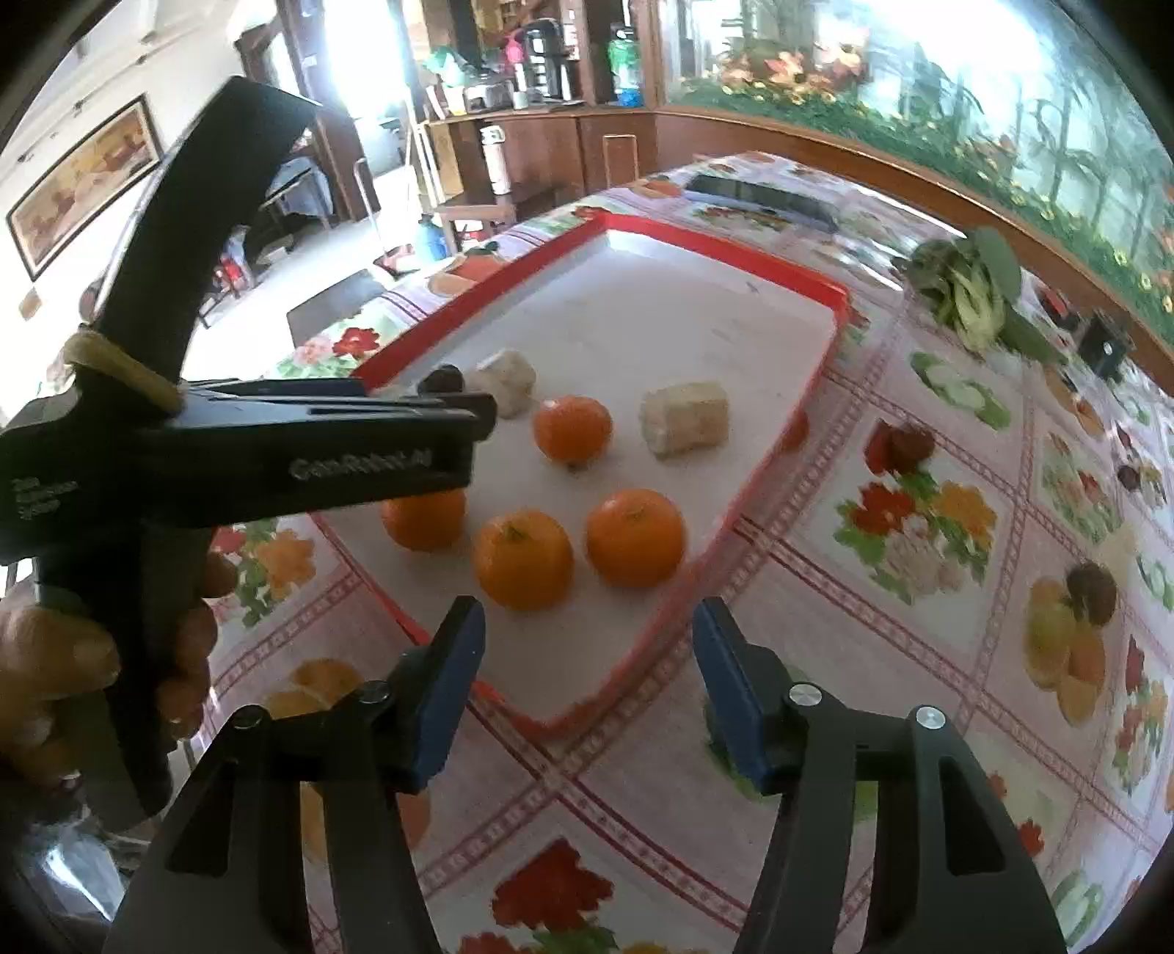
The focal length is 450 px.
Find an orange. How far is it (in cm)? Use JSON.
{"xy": [637, 528], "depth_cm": 15.2}
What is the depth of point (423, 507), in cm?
16.5
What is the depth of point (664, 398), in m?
0.188
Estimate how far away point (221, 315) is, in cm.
225.0
